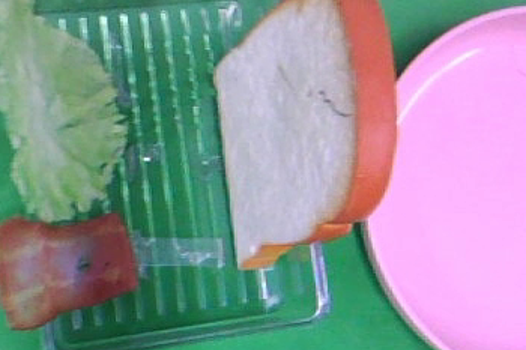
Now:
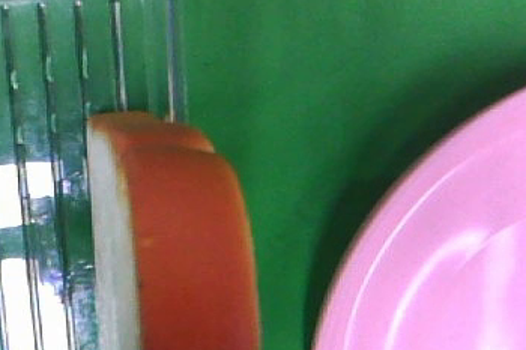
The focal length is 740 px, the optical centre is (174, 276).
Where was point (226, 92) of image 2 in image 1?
hidden
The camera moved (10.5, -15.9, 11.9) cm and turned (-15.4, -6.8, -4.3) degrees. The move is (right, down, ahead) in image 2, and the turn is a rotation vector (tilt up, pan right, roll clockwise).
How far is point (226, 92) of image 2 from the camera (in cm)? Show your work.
Same point in image 1: hidden, so can't triangulate
Estimated depth ≈ 23.3 cm
